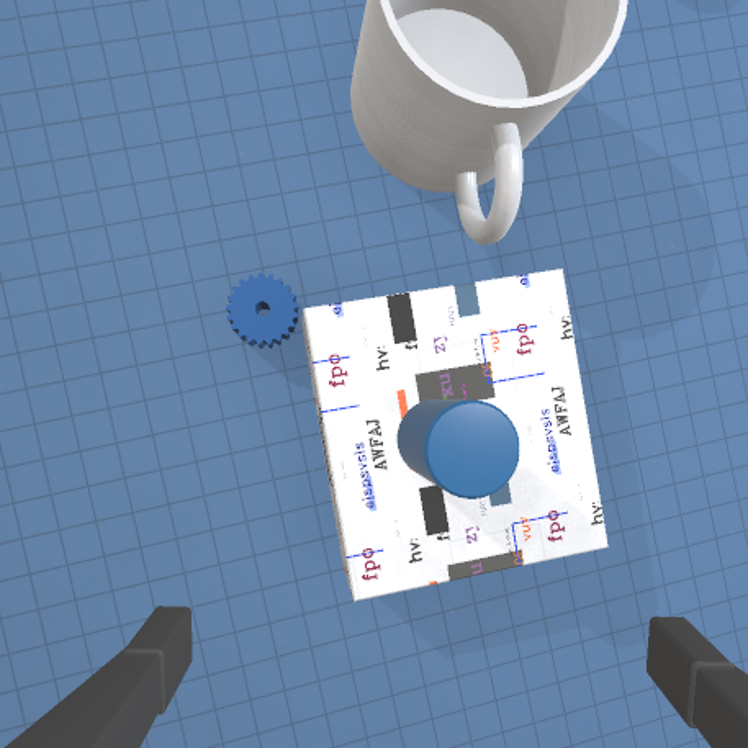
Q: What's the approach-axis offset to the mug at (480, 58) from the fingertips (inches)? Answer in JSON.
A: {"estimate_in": 7.5}
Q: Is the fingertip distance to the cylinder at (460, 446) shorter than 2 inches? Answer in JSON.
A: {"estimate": false}
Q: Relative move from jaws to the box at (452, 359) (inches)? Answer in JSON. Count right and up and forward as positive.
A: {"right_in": 0.9, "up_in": 2.0, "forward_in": 4.9}
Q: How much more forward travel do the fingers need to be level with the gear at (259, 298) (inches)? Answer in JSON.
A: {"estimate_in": 5.6}
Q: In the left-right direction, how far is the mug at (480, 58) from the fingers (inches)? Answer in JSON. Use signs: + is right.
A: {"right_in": 1.6}
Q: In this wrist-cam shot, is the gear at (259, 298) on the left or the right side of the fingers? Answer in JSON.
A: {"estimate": "left"}
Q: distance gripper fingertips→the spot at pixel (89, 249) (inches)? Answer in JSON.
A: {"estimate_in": 9.2}
